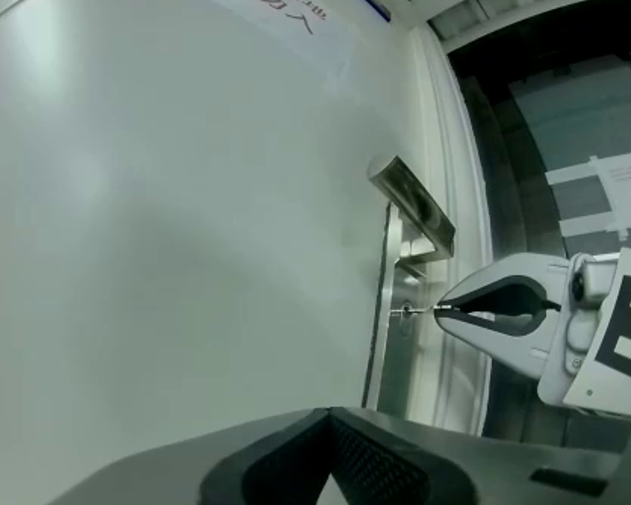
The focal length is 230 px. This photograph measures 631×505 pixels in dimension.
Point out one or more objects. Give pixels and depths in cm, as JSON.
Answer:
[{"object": "key", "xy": [424, 312], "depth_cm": 23.6}]

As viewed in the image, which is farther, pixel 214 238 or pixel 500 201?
pixel 500 201

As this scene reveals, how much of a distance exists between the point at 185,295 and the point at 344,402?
0.482 ft

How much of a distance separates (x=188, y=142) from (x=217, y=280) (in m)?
0.091

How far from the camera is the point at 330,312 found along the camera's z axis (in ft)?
0.569

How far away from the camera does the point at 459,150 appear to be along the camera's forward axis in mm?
375

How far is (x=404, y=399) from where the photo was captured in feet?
0.625

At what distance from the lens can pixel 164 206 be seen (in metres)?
0.119

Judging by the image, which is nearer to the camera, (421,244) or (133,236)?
(133,236)

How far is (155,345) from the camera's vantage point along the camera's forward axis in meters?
0.099

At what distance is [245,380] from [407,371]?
0.165 meters

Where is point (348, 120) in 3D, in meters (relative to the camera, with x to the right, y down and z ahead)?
(0.036, -0.150, 0.246)

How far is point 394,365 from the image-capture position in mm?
191

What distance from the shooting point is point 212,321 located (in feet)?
0.396

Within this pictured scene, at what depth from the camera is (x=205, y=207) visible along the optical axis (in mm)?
134

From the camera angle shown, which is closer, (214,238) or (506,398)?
(214,238)

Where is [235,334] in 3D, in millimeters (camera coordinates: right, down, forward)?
(-49, 48, 126)
